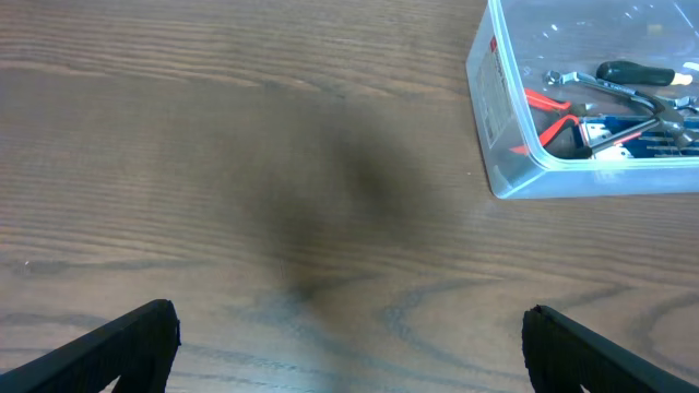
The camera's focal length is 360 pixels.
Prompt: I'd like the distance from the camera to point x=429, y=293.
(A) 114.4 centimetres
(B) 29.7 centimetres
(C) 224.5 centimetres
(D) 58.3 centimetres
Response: B

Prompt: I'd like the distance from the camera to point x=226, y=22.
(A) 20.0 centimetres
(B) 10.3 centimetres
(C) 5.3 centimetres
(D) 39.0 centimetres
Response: D

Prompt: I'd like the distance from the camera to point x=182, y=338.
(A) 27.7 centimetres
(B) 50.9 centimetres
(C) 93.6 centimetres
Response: A

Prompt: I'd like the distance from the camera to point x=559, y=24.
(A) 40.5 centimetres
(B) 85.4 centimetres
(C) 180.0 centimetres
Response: A

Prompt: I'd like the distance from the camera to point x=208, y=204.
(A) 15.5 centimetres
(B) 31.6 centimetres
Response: B

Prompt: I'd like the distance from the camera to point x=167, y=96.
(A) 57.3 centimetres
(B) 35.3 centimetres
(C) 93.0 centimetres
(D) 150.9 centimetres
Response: B

